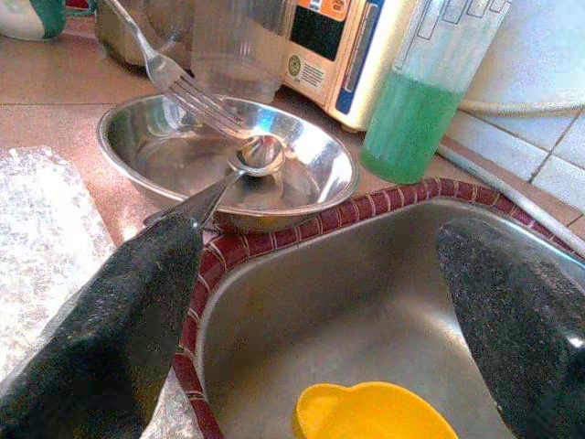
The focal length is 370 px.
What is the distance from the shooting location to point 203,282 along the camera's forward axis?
0.589 ft

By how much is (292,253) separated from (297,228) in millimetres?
17

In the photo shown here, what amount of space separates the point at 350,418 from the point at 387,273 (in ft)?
0.45

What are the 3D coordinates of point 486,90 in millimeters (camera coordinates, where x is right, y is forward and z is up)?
(215, 407, 139)

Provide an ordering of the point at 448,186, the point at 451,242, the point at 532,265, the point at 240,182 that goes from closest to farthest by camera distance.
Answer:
the point at 532,265 < the point at 451,242 < the point at 240,182 < the point at 448,186

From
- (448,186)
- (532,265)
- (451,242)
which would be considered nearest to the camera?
(532,265)

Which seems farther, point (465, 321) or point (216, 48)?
point (216, 48)

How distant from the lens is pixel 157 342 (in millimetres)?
68

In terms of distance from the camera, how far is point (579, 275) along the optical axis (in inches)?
11.76

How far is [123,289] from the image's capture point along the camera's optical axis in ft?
0.20

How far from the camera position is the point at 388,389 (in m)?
0.27

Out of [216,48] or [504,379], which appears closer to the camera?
[504,379]

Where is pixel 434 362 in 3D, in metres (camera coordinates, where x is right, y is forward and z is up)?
(0.137, 0.354, -0.144)

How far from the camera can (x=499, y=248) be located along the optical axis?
78mm

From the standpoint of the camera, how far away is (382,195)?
0.957 feet

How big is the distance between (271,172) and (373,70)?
130 millimetres

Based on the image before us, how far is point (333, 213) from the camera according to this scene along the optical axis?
256 millimetres

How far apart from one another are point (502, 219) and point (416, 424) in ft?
0.63

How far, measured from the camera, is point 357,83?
12.47 inches

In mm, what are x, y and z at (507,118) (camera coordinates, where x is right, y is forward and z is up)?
(233, 397, 104)

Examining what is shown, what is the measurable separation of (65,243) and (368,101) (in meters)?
0.25

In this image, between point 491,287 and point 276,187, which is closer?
point 491,287

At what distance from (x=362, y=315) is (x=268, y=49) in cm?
28.3
